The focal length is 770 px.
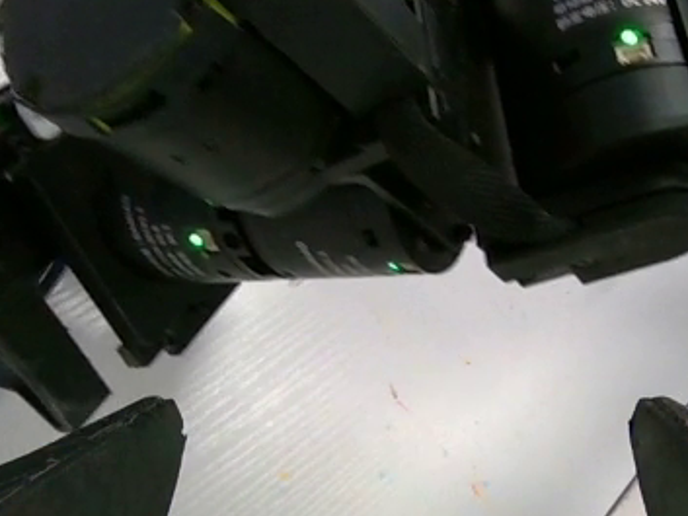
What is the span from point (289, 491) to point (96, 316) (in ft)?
0.386

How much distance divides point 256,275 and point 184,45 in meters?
0.100

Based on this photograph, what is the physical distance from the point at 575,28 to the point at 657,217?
0.045 m

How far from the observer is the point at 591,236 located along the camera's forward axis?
0.538 ft

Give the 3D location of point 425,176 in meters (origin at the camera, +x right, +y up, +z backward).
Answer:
(0.018, 0.017, -0.162)

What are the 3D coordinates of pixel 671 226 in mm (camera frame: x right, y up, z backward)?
(73, 7, -163)

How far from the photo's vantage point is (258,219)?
0.207 metres

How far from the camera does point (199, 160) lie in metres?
0.158

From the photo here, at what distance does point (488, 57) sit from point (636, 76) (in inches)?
1.61

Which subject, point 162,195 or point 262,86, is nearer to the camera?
point 262,86

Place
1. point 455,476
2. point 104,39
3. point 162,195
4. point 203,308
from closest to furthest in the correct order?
1. point 104,39
2. point 162,195
3. point 203,308
4. point 455,476

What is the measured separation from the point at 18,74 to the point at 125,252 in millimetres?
100

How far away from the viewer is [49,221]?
23.2cm

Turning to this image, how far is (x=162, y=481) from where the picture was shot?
14.2 cm

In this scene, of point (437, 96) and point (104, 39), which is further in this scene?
point (437, 96)

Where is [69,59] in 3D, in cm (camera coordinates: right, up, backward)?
(-4.7, 3.4, -14.1)

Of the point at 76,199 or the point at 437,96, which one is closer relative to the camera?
the point at 437,96

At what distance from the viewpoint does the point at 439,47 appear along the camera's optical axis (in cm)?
16.7

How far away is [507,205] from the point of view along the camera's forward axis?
6.44 inches

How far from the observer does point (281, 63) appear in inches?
5.86

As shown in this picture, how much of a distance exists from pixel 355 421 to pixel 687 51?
0.869 feet

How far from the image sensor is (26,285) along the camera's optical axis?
244mm

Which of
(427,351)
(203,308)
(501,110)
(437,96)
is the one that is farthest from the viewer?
(427,351)
